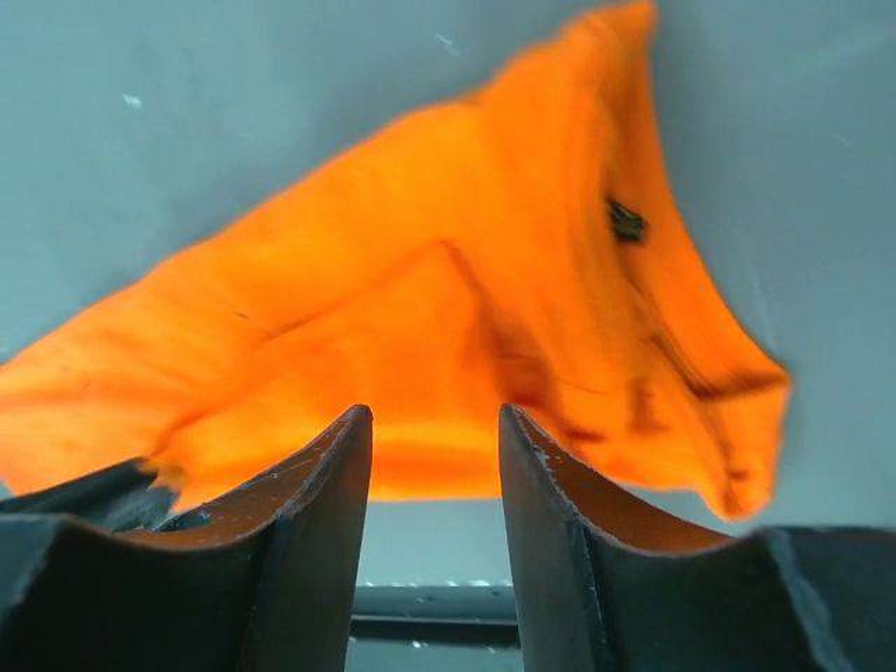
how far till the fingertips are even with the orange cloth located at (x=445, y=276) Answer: Approximately 7.6 centimetres
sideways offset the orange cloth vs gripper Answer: Right by 0.3 centimetres
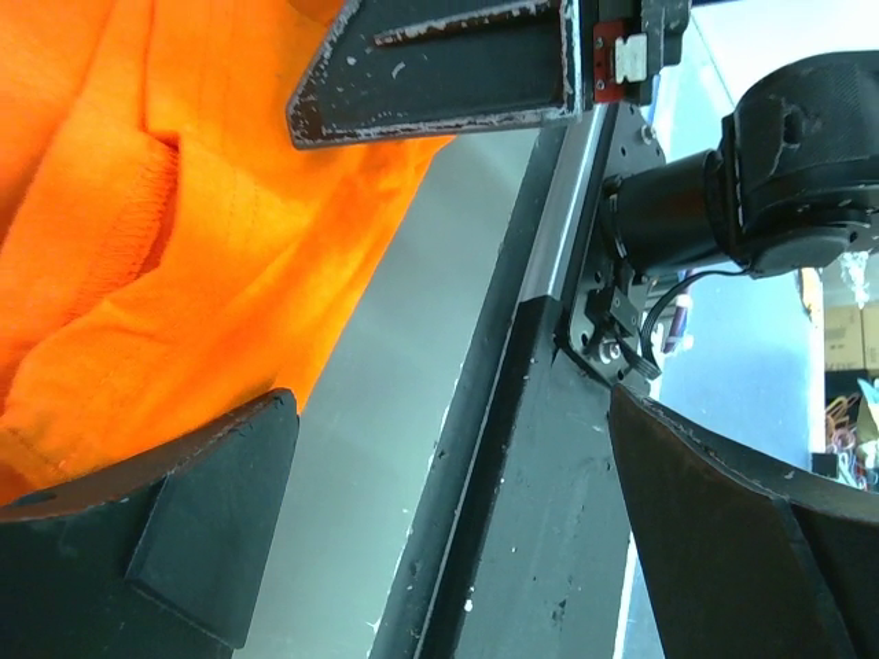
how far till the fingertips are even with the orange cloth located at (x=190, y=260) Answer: Approximately 0.9 centimetres
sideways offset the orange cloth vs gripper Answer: Left by 6.0 centimetres
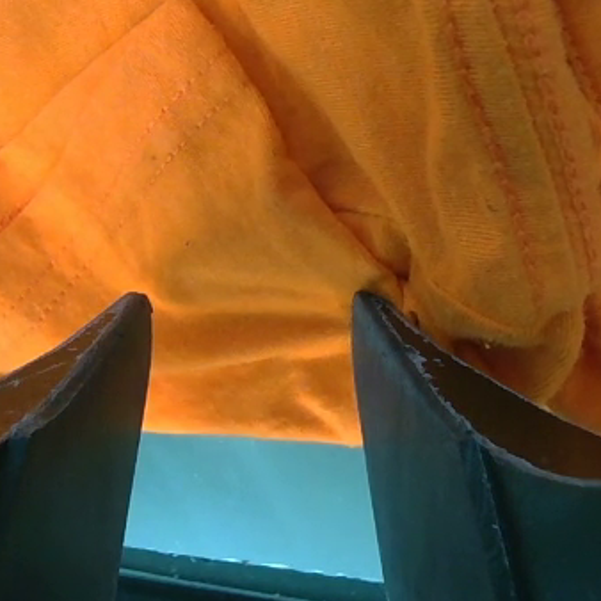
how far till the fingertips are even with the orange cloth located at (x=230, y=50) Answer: Approximately 2.0 centimetres
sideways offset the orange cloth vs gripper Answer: Left by 0.3 centimetres
